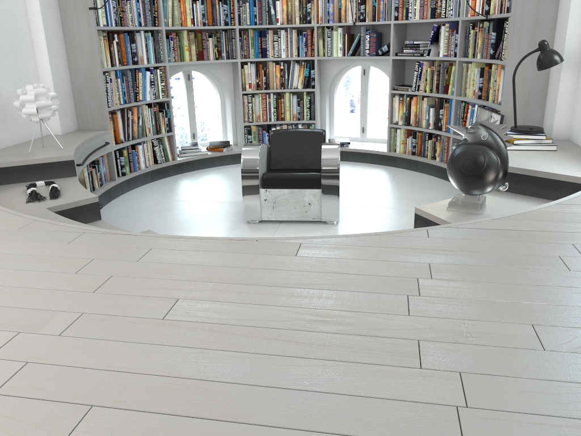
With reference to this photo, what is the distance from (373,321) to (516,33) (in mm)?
3427

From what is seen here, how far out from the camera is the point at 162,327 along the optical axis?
5.02ft

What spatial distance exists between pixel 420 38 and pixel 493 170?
3458 mm

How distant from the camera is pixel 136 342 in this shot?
57.5 inches

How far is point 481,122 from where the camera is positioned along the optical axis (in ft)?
9.23

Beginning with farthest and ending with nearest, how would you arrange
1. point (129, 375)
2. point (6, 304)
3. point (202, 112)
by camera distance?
point (202, 112), point (6, 304), point (129, 375)

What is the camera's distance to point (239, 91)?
616 centimetres

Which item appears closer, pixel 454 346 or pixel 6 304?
pixel 454 346

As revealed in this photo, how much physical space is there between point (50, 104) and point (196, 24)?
2340 mm

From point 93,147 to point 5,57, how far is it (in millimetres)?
1009

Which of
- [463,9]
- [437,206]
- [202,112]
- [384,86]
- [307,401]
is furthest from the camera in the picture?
[384,86]

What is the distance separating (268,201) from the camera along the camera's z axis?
425 centimetres

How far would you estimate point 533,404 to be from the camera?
118 cm

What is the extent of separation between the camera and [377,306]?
1.61 meters

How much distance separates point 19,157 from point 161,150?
2007 mm

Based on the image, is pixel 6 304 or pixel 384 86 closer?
pixel 6 304

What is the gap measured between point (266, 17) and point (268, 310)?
5.11 m

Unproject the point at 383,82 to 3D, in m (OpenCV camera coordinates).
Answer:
(5.31, -6.91, 28.77)

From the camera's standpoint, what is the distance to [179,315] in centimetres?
159

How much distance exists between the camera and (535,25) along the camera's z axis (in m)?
4.01

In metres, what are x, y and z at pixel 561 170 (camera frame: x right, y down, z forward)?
(1.68, -0.20, 3.12)

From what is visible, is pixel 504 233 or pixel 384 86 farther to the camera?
pixel 384 86

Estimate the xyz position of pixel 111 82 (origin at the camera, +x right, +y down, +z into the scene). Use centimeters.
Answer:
(-177, -119, 498)
